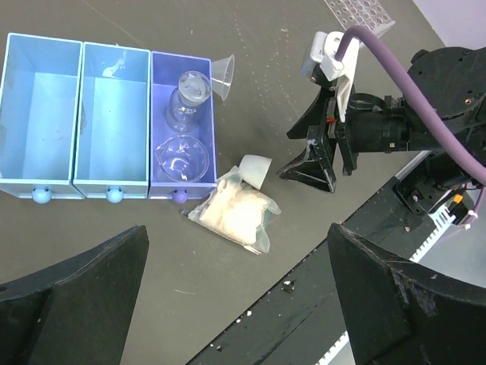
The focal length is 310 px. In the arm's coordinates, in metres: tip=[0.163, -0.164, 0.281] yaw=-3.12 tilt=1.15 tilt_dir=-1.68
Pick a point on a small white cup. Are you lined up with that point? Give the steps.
Small white cup: at (254, 166)
Spot straight below the gripper: (178, 259)
Gap right in the picture ~ 0.092 m
Gap up in the picture ~ 0.123 m
Picture right, in the arm's axes = (cos(yaw), sin(yaw)) = (cos(-3.12), sin(-3.12)) = (-1.000, -0.022)
Picture up, in the arm's axes = (-sin(yaw), cos(yaw)) = (0.022, -1.000)
Move = gap right * picture right + gap up * picture up = 0.092 * (-1.000, -0.022) + 0.123 * (0.022, -1.000) = (-0.089, -0.125) m
Goal = tip + move = (0.163, -0.164) + (-0.089, -0.125) = (0.074, -0.289) m
Distance to move = sqrt((-0.089)**2 + (-0.125)**2) = 0.153 m
Lined up (within 0.02 m)? 0.153 >= 0.02, so no
